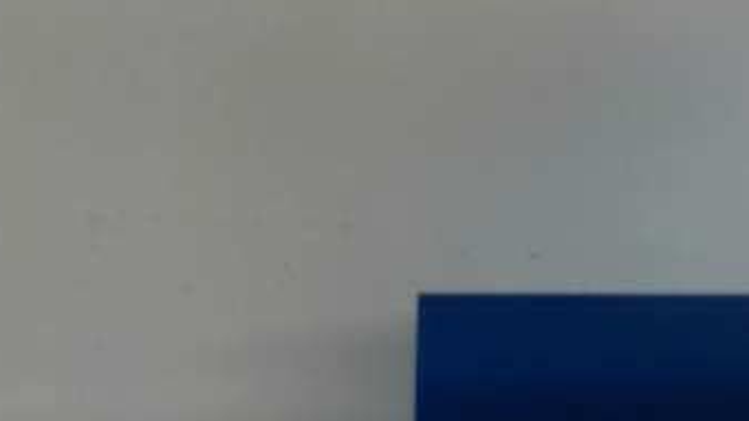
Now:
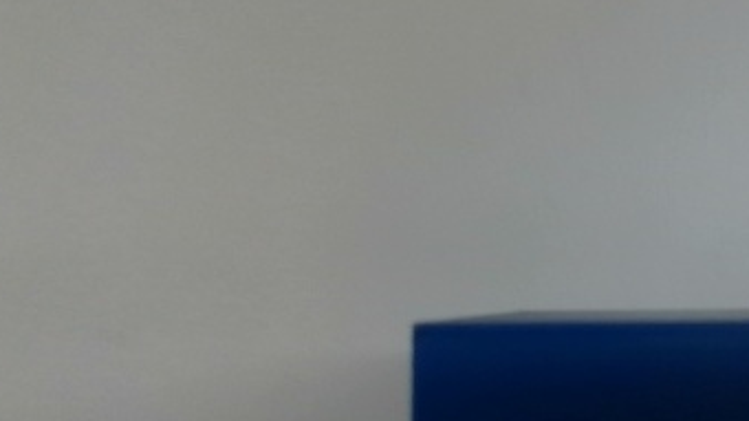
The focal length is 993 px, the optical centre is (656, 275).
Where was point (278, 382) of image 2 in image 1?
[277, 267]
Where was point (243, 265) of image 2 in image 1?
[237, 137]
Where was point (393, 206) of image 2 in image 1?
[400, 71]
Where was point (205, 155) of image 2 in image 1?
[194, 16]
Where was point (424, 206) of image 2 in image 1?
[435, 70]
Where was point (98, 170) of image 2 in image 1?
[78, 34]
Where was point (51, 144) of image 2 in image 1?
[29, 6]
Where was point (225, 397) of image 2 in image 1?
[220, 283]
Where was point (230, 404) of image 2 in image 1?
[224, 291]
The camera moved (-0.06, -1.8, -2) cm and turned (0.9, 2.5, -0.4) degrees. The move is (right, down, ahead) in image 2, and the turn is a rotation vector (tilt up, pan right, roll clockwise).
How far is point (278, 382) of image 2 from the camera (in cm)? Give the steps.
Same point in image 1: (277, 267)
Lens distortion: small
Corrected for the turn = (277, 267) rotated by (-0.9, -2.5, 0.4) degrees = (227, 280)
Shift in y = 280 - 382 = -102 px
Pixels from centre = 280 - 275 = 5 px
Depth = (focal length * move down - pixels from centre * move ahead) / shift = (993 * (-1.8) - 5 * (-2)) / (-102) = (-1787.4 - (-10)) / (-102) = -1777.4 / (-102) = 17.4 cm
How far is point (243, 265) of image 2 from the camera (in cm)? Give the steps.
Same point in image 1: (237, 137)
Lens distortion: small
Corrected for the turn = (237, 137) rotated by (-0.9, -2.5, 0.4) degrees = (187, 147)
Shift in y = 147 - 265 = -118 px
Pixels from centre = 147 - 275 = -128 px
Depth = (focal length * move down - pixels from centre * move ahead) / shift = (993 * (-1.8) - (-128) * (-2)) / (-118) = (-1787.4 - 256) / (-118) = -2043.4 / (-118) = 17.3 cm
